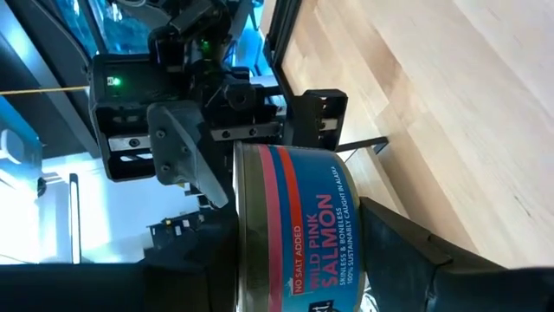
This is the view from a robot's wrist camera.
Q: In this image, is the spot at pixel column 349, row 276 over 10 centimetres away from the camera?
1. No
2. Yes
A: 1.
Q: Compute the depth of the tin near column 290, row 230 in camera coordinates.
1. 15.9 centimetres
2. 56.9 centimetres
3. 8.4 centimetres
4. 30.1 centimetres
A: 3.
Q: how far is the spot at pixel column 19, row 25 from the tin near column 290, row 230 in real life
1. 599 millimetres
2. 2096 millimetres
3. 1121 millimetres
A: 2.
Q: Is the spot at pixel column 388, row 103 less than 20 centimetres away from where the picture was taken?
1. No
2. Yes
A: 1.
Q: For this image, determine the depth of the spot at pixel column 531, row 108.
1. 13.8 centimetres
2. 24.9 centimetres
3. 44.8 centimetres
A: 2.
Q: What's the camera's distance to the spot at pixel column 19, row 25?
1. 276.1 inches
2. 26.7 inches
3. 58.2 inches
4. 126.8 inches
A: 3.
